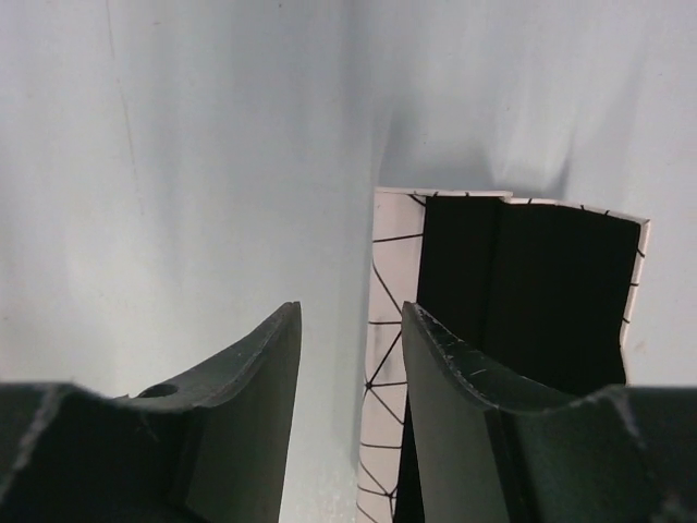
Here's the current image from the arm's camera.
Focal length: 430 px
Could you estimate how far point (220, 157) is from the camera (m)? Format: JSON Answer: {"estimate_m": 0.196}
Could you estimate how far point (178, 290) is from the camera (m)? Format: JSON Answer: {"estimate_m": 0.218}
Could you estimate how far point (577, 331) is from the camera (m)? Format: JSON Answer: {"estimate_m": 0.171}
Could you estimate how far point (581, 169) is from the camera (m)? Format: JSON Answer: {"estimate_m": 0.173}
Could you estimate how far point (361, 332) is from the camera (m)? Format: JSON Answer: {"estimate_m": 0.207}
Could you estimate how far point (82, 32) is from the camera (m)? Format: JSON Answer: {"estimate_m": 0.192}
